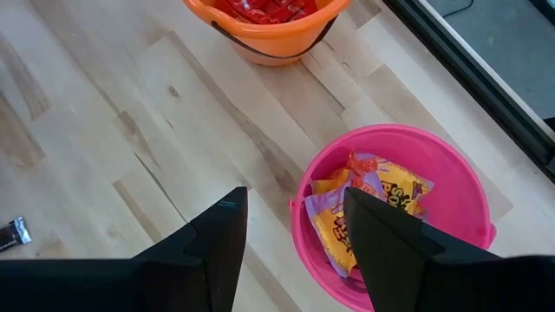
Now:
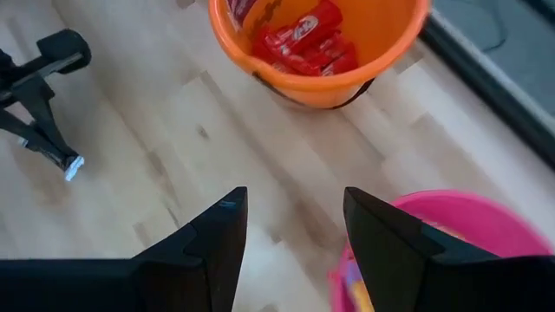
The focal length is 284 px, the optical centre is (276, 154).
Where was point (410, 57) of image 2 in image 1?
[368, 12]
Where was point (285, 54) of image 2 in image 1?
[247, 8]
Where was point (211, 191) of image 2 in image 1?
[184, 147]
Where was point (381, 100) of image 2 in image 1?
[342, 53]
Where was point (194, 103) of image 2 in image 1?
[162, 63]
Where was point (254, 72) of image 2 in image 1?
[213, 21]
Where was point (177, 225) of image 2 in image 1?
[157, 182]
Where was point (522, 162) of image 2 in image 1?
[465, 107]
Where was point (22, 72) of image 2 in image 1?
out of view
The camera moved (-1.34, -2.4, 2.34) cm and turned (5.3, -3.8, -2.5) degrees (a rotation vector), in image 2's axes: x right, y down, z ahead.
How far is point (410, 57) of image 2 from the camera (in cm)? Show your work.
In image 1: (368, 12)
Lens distortion: small
Without the rotation = (368, 12) rotated by (-5.3, 3.8, 2.5) degrees = (391, 45)
Shift in x = 391 − 410 = -19 px
Pixels from centre = 391 − 276 = 115 px
Depth = (focal length × move right − pixels from centre × move ahead) ÷ shift = (284 × (-1.34) − 115 × 2.34) ÷ (-19) = (-380.56 − 269.1) ÷ (-19) = -649.66 ÷ (-19) = 34.2 cm
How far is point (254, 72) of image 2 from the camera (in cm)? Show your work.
In image 1: (213, 21)
Lens distortion: small
Without the rotation = (213, 21) rotated by (-5.3, 3.8, 2.5) degrees = (239, 51)
Shift in y = 51 − 72 = -21 px
Pixels from centre = 51 − 154 = -103 px
Depth = (focal length × move down − pixels from centre × move ahead) ÷ shift = (284 × (-2.4) − (-103) × 2.34) ÷ (-21) = (-681.6 − (-241.02)) ÷ (-21) = -440.58 ÷ (-21) = 21.0 cm
